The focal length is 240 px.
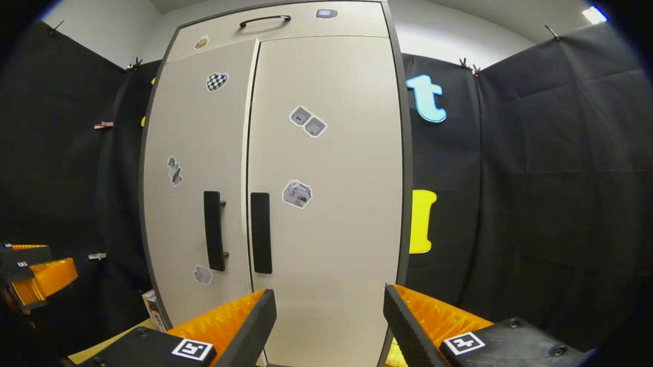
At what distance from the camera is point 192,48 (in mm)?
405

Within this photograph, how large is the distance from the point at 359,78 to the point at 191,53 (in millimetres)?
397

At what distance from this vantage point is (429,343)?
69 mm

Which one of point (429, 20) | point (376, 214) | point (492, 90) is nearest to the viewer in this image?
point (376, 214)

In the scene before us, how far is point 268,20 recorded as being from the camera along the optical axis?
1.318 feet

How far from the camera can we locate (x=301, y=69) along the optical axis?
37.0 centimetres

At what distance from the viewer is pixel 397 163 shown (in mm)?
365

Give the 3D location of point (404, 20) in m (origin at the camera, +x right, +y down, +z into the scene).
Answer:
(0.555, -1.298, 1.216)

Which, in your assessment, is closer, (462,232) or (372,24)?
(372,24)

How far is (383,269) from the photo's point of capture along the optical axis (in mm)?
363

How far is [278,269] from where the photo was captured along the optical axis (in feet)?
1.199

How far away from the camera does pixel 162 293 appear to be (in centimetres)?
38.6

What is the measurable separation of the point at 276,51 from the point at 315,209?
1.127 ft

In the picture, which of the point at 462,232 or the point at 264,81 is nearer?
the point at 264,81

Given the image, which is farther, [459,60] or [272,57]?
[459,60]

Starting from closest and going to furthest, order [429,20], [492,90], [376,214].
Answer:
[376,214] < [492,90] < [429,20]

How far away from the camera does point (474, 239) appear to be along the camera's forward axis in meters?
1.010

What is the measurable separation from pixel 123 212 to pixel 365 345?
43.05 inches

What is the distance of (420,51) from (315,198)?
4.378 ft

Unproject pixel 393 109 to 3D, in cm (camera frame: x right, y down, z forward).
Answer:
(11.3, -14.1, 36.7)

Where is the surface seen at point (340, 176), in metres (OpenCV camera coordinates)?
(0.021, -0.012, 0.364)

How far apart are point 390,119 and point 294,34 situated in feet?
0.959

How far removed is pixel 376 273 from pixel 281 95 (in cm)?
37.6
